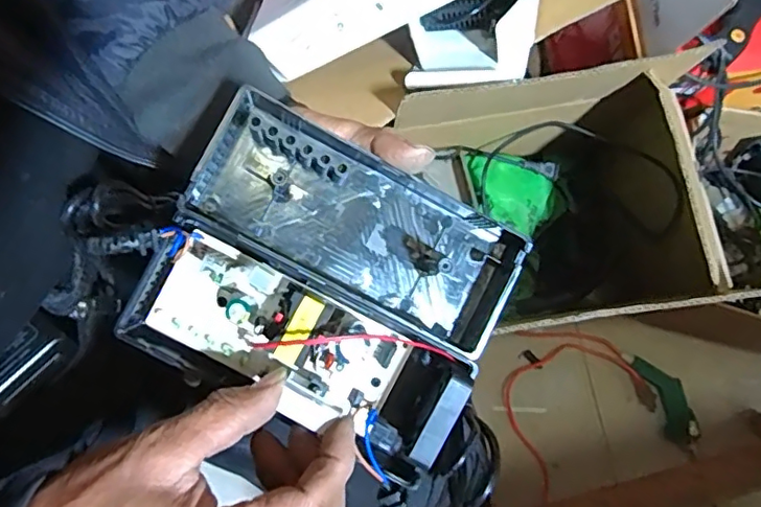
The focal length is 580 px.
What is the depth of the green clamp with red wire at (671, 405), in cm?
84.6
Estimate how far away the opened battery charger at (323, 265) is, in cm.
31.9
